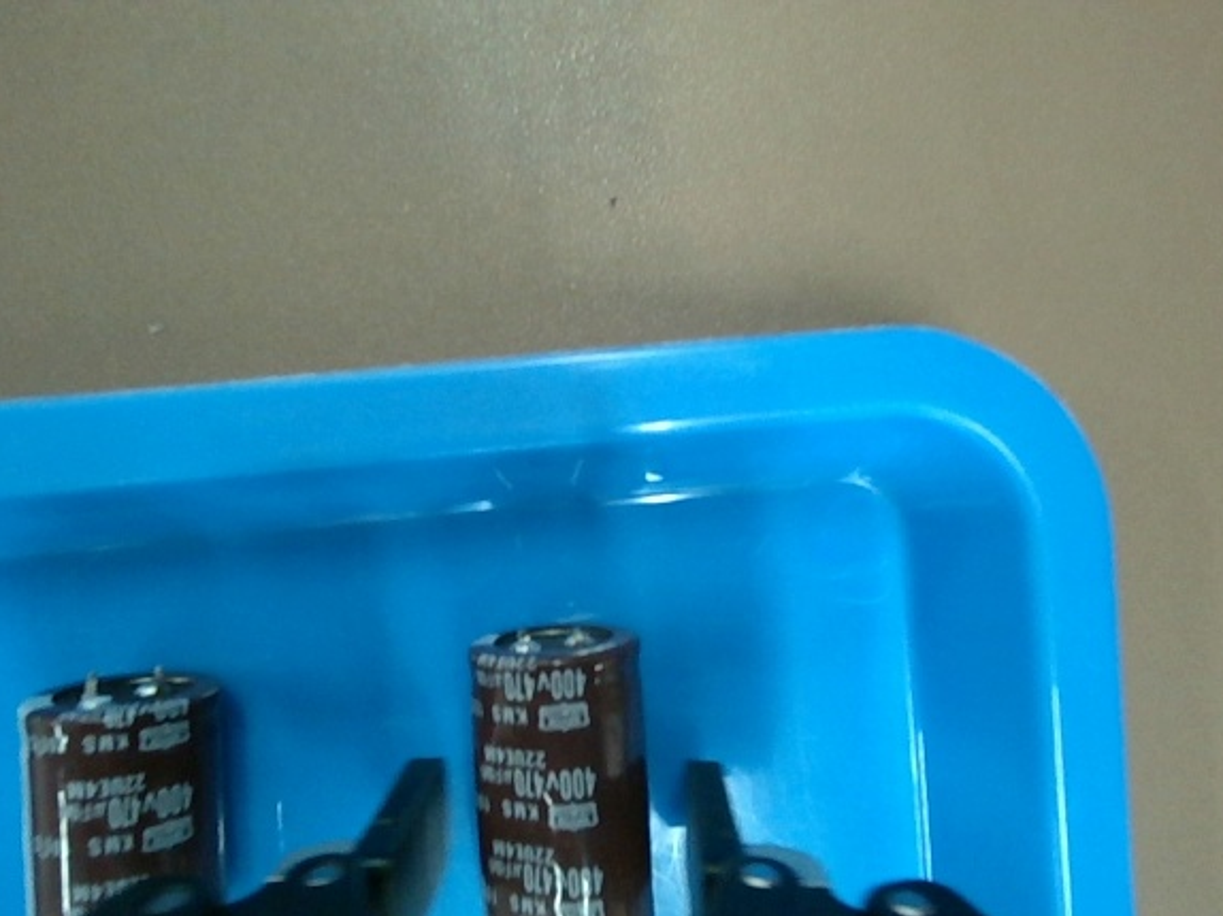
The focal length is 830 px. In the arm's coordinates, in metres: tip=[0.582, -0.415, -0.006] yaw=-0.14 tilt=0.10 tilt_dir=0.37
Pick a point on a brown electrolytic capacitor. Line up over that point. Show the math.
Brown electrolytic capacitor: pixel (561, 810)
Going straight down, the gripper lands at: (562, 832)
Gap right in the image ≈ -0.001 m
Gap up in the image ≈ 0.018 m
Image right, in the arm's axes = (cos(yaw), sin(yaw)) = (cos(-0.14), sin(-0.14)) = (0.990, -0.140)
Image up, in the arm's axes = (-sin(yaw), cos(yaw)) = (0.140, 0.990)
Move = gap right × image right + gap up × image up = -0.001 × (0.990, -0.140) + 0.018 × (0.140, 0.990) = (0.002, 0.018) m
Goal = tip + move = (0.582, -0.415) + (0.002, 0.018) = (0.584, -0.397) m
Distance to move = √(0.002² + 0.018²) = 0.018 m
Lined up before moving (within 0.02 m)? 0.018 < 0.02, so yes
